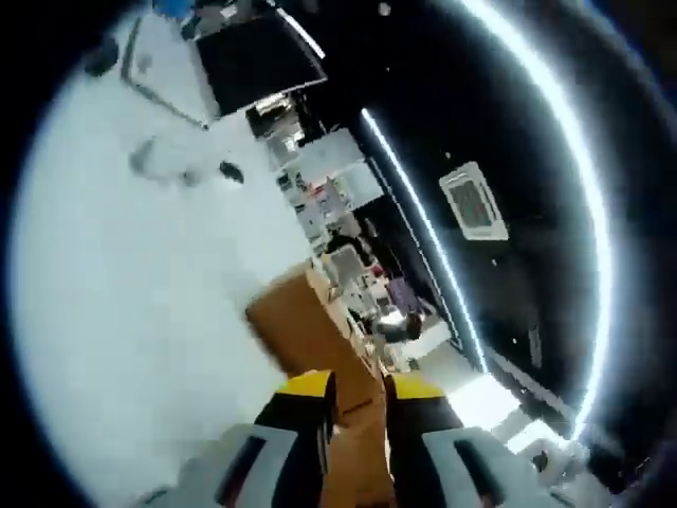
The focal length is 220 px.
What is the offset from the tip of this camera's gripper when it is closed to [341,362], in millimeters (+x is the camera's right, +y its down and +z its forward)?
(-15, 58, 132)

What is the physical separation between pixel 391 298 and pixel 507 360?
2.684m

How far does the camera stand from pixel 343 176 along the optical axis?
12.549 ft

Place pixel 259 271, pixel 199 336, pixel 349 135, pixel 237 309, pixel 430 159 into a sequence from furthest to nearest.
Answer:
pixel 349 135 > pixel 430 159 > pixel 259 271 > pixel 237 309 > pixel 199 336

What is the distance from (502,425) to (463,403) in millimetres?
1134

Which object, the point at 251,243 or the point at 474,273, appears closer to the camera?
the point at 251,243

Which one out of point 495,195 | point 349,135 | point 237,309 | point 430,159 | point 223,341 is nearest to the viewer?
point 223,341

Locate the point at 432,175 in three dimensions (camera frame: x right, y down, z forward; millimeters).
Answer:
(1109, -1420, 2886)

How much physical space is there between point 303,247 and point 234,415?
0.734 metres

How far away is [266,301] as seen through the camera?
0.747ft

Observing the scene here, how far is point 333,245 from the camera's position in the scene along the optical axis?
110.65 inches

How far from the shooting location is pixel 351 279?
9.102 ft

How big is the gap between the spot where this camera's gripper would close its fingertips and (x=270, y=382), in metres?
0.122

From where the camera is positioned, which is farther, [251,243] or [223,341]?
[251,243]

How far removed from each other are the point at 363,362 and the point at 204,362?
18.5 cm

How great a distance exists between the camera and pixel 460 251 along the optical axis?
3343 millimetres

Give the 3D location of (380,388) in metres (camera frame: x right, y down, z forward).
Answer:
(0.033, 0.156, 0.272)

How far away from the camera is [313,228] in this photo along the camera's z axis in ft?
9.982

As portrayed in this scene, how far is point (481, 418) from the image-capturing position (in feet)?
11.161

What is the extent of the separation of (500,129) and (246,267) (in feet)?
7.475

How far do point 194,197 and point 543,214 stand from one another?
7.767 feet

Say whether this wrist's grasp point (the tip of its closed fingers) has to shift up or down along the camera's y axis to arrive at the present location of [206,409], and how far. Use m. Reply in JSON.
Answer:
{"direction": "down", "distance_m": 0.038}

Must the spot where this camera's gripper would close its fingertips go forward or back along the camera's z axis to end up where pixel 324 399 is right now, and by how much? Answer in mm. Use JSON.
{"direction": "back", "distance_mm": 38}

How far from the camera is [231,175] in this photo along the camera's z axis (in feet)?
1.117

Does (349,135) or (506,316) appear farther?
(349,135)

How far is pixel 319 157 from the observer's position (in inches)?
172.49

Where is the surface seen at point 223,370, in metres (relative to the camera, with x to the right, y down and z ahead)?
(-0.103, 0.076, 0.141)
